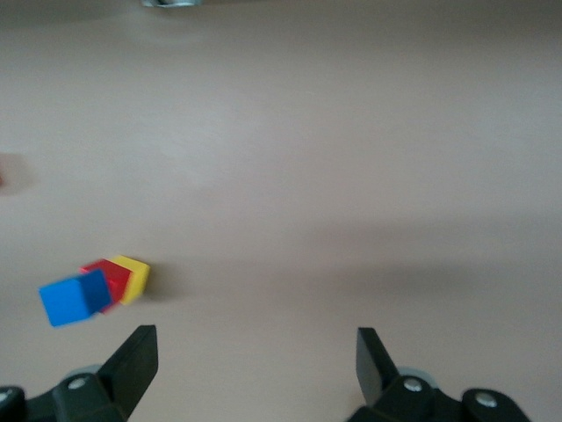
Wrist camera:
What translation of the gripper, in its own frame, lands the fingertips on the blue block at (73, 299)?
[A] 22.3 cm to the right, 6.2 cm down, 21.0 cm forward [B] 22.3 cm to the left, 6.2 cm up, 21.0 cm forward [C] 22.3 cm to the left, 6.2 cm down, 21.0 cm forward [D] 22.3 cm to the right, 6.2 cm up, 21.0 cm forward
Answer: C
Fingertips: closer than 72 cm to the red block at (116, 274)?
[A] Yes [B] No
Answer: A
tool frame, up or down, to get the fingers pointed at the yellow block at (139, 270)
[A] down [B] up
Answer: A
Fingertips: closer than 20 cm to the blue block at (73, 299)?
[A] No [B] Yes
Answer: A
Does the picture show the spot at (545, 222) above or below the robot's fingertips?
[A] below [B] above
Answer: B
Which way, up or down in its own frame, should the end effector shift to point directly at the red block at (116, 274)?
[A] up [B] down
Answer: B
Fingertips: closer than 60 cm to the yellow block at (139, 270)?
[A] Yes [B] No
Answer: A
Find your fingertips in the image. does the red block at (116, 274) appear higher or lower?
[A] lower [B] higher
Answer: B
